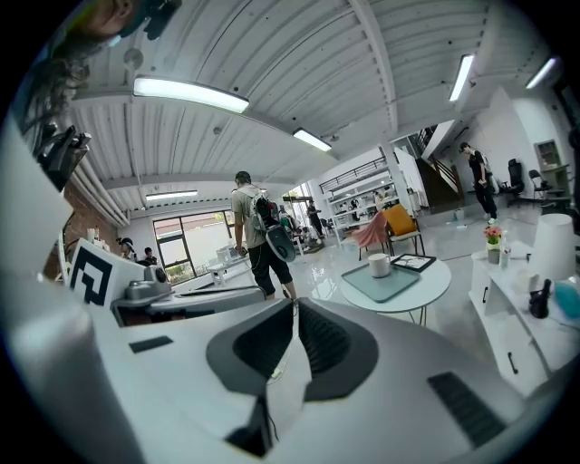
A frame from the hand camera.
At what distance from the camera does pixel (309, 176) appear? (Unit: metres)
4.67 m
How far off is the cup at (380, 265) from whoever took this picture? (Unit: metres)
0.54 m
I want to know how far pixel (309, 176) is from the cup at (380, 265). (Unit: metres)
4.63 m
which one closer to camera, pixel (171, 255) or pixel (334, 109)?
pixel (334, 109)
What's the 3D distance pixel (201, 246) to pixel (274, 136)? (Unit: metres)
4.02 m
